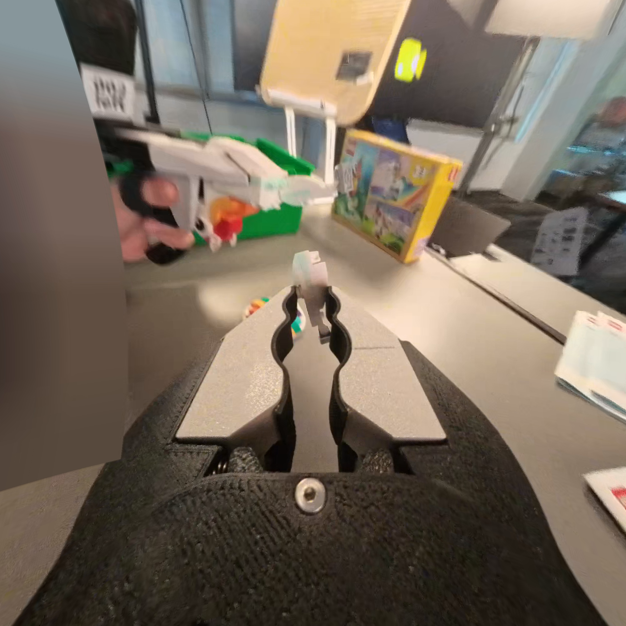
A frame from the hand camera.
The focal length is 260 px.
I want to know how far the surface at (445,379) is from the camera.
0.080 m.
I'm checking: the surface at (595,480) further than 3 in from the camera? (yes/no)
Yes.
